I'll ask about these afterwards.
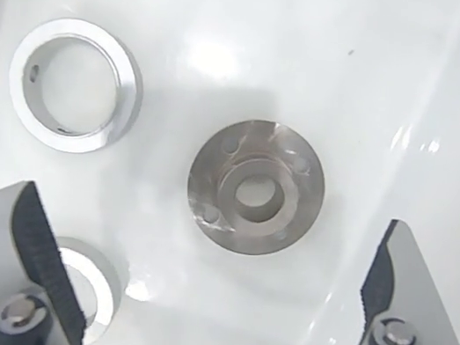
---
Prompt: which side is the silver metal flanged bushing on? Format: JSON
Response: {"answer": "left"}

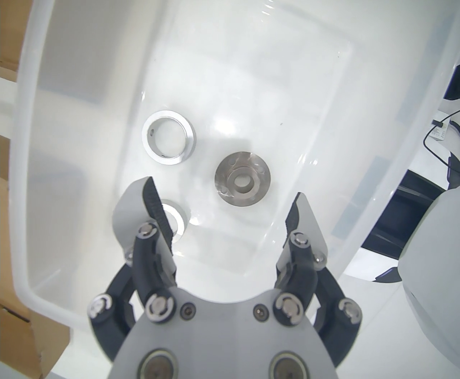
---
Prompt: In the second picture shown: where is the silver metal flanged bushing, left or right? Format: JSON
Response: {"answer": "left"}

